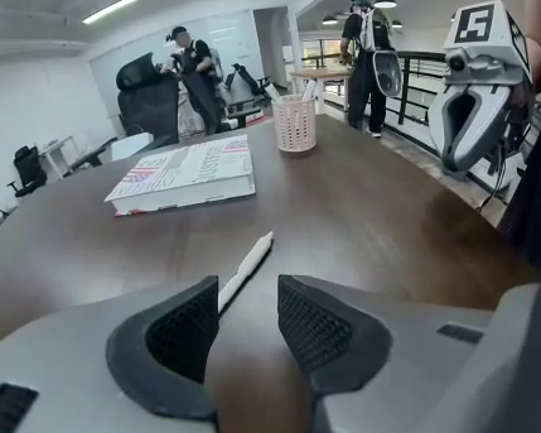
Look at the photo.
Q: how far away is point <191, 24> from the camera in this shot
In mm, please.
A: 2723 millimetres
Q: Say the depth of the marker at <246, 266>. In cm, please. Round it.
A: 19 centimetres
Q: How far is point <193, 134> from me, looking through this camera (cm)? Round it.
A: 317 centimetres
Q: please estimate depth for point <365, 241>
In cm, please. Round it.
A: 20 centimetres
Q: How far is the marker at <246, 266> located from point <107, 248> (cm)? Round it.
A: 21 centimetres
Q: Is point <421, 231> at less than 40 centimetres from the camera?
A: yes
